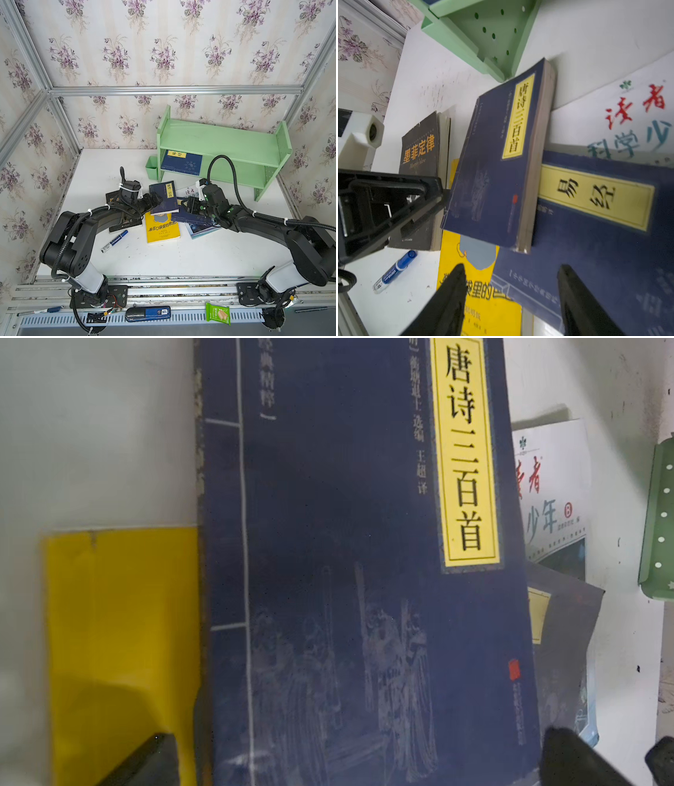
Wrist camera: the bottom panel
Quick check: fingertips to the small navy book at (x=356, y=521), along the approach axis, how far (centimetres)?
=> approximately 5.2 cm
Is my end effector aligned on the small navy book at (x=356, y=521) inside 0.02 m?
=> no
